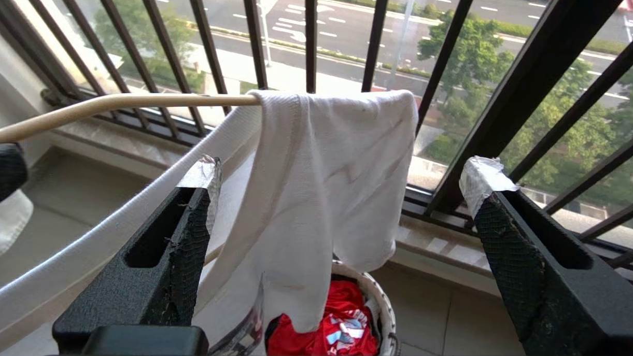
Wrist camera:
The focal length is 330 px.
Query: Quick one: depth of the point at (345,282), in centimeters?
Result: Around 94.1 cm.
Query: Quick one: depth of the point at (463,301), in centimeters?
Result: Around 128.9 cm.
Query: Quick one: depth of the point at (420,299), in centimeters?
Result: Around 129.2 cm.
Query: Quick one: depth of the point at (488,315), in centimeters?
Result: Around 126.3 cm.
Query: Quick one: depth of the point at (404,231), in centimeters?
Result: Around 109.4 cm.
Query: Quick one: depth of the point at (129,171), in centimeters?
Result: Around 142.9 cm.
